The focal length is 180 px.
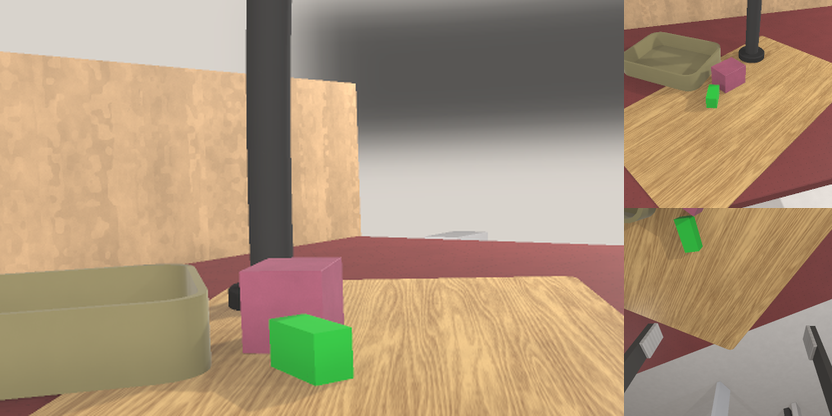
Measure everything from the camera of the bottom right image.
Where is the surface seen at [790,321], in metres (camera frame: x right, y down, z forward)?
(0.505, 0.070, 1.337)

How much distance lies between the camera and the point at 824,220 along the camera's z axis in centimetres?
32.5

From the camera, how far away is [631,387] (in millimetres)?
2107

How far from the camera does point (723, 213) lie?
0.348m

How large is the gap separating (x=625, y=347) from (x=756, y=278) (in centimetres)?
48.1

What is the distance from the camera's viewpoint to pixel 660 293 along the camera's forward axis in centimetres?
48.0

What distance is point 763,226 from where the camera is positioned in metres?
0.349

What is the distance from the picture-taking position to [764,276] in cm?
41.4

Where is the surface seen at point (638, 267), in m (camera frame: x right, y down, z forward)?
(-0.201, -0.103, 0.443)

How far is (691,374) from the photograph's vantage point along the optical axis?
1.879 metres

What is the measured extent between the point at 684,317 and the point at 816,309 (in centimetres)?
107.3

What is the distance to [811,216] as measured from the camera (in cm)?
32.5

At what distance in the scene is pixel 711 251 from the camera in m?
0.396

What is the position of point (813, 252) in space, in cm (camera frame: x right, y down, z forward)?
(19.2, -13.5, 36.6)
